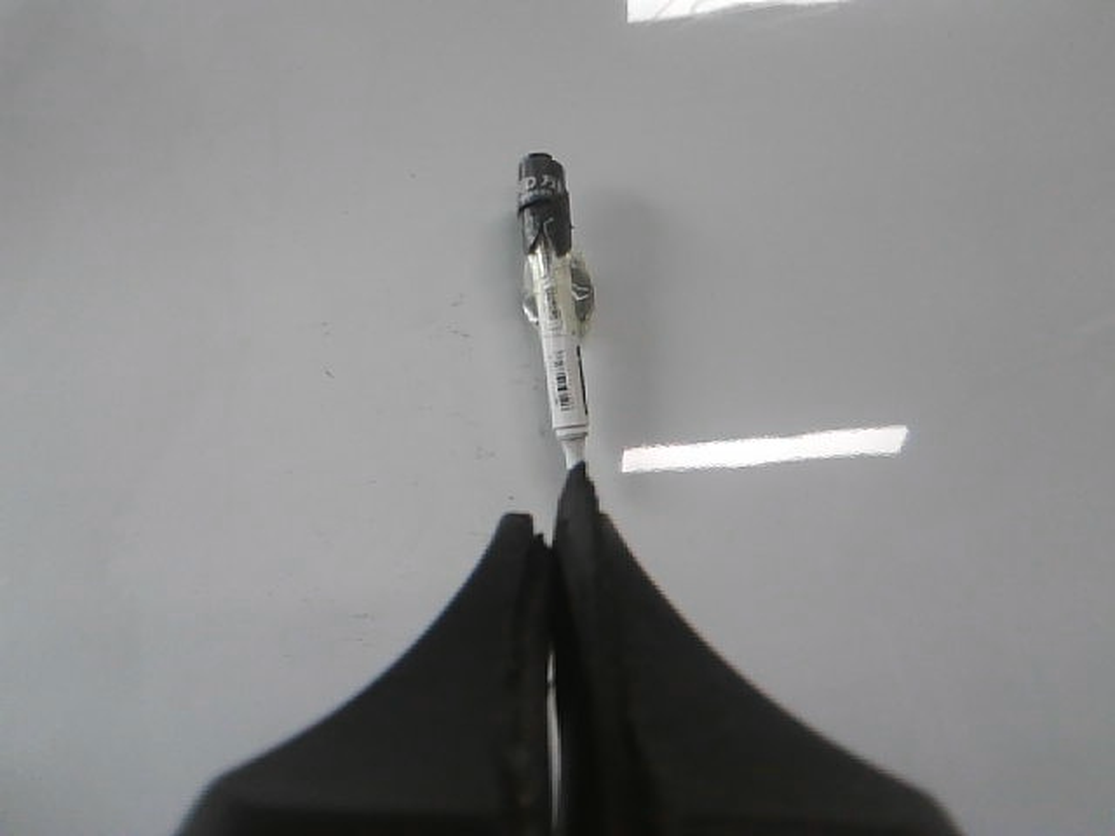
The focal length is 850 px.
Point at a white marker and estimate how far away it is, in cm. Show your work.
Pixel: (561, 357)
Edge pixels: (523, 311), (593, 307)
Span in pixels = sqrt((593 - 523)^2 + (311 - 307)^2) = 70 px
Real span ≈ 2.9 cm
Distance from the camera = focal length * real span / span in pixels = 850 * 2.9 / 70 = 35.2 cm
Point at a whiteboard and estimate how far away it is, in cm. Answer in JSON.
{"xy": [263, 262], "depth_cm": 36.5}
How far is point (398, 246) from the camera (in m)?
0.369
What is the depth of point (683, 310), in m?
0.366
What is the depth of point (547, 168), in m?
0.346
